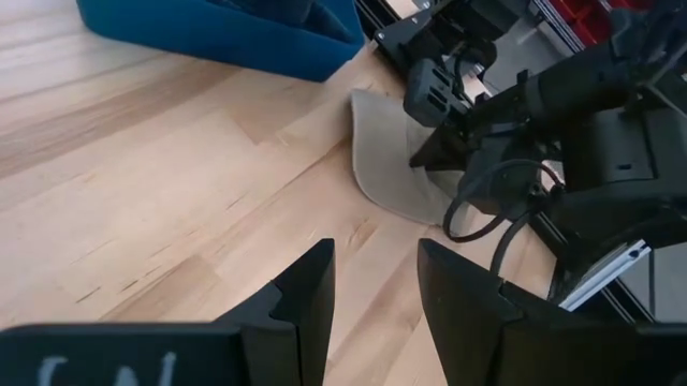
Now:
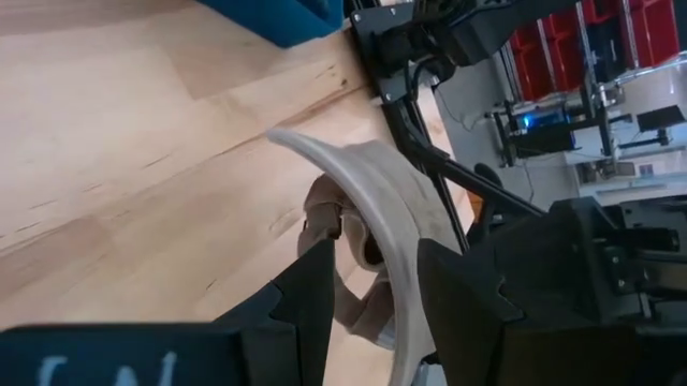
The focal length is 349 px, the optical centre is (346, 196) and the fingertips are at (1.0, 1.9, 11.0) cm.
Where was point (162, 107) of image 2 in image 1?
[232, 156]
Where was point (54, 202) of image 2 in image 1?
[166, 248]
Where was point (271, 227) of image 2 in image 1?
[351, 239]
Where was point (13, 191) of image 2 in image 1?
[137, 244]
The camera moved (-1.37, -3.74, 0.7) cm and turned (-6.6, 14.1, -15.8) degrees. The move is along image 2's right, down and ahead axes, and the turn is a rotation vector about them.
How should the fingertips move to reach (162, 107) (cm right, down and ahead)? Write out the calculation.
Same point in image 1: (232, 156)
Lens distortion: small
Without the rotation = (232, 156) rotated by (6.6, -14.1, 15.8) degrees = (147, 60)
Parallax in y = 60 - 107 = -47 px
Pixels from centre = 60 - 196 = -136 px
Depth = (focal length · move down - pixels from centre · move ahead) / parallax = (349 · (-3.74) - (-136) · 0.7) / (-47) = (-1305.26 - (-95.2)) / (-47) = -1210.06 / (-47) = 25.7 cm
Right of the camera ≈ -13.7 cm
Down from the camera ≈ -6.6 cm
From the fingertips = (right, down, depth) - fingertips = (-13.7, -6.6, 25.7) - (1.0, 1.9, 11.0) = (-14.7, -8.5, 14.7) cm
If I closed now, would that point be between the fingertips? no
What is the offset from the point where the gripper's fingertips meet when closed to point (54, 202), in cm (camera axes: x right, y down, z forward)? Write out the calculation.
Same point in image 1: (166, 248)
Lens distortion: small
Without the rotation = (166, 248) rotated by (6.6, -14.1, 15.8) degrees = (37, 140)
Parallax in y = 140 - 202 = -62 px
Pixels from centre = 140 - 196 = -56 px
Depth = (focal length · move down - pixels from centre · move ahead) / parallax = (349 · (-3.74) - (-56) · 0.7) / (-62) = (-1305.26 - (-39.2)) / (-62) = -1266.06 / (-62) = 20.4 cm
Right of the camera ≈ -17.3 cm
Down from the camera ≈ 0.3 cm
From the fingertips = (right, down, depth) - fingertips = (-17.3, 0.3, 20.4) - (1.0, 1.9, 11.0) = (-18.3, -1.6, 9.4) cm
If I closed now, would that point be between the fingertips? no
